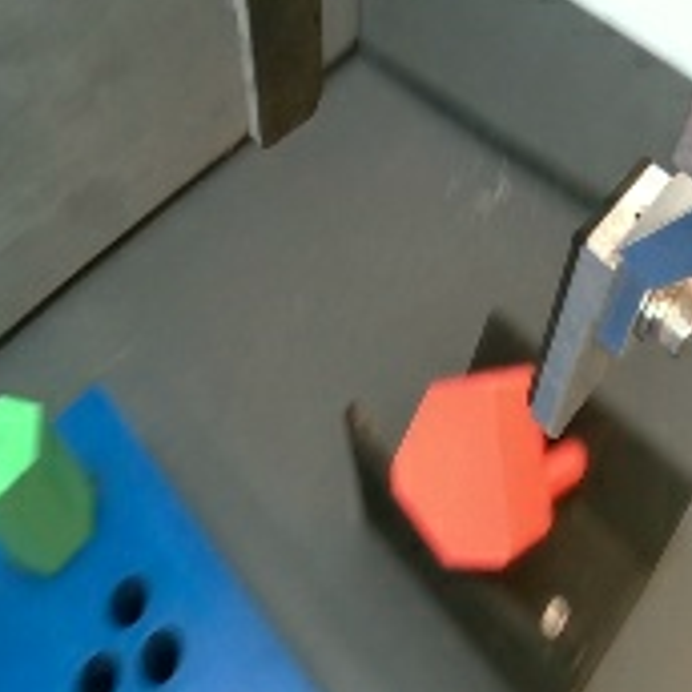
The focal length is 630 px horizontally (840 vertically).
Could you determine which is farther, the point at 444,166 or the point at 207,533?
the point at 444,166

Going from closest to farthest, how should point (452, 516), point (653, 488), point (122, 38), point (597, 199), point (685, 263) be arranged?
point (685, 263) < point (452, 516) < point (653, 488) < point (597, 199) < point (122, 38)

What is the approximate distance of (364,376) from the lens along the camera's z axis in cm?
37.9

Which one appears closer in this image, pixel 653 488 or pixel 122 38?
pixel 653 488

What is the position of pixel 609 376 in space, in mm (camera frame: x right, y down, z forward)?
(151, 13, 354)

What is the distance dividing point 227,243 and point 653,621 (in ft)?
1.053

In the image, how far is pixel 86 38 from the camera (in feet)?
1.481

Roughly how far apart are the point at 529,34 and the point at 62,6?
0.327m

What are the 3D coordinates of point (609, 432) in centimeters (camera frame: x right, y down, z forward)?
(12.8, 3.2, 30.1)

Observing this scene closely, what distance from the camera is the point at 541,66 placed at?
1.432 ft

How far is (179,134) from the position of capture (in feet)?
1.566

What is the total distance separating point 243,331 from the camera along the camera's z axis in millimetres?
409

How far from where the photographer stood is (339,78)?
0.533m

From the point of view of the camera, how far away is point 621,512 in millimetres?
298

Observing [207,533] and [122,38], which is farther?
[122,38]

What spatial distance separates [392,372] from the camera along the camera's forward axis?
14.88 inches

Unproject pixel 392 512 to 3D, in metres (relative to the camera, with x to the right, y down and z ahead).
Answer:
(0.022, 0.058, 0.292)

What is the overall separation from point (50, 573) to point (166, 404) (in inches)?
4.63

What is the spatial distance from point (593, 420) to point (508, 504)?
0.097m

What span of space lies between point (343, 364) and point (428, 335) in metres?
0.053

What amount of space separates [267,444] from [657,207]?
28.7cm

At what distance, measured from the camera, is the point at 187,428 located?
0.379 metres

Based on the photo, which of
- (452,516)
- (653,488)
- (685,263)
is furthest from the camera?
(653,488)
